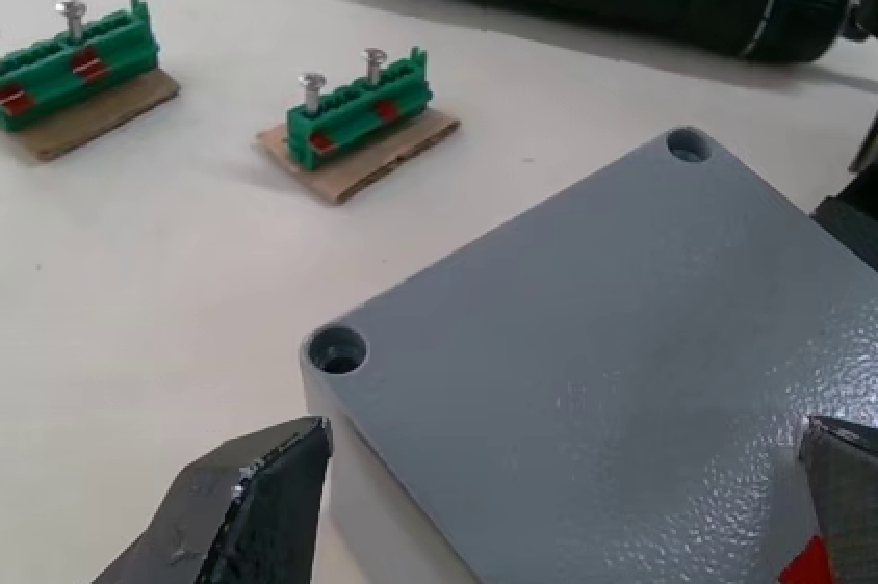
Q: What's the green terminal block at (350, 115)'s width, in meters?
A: 0.015 m
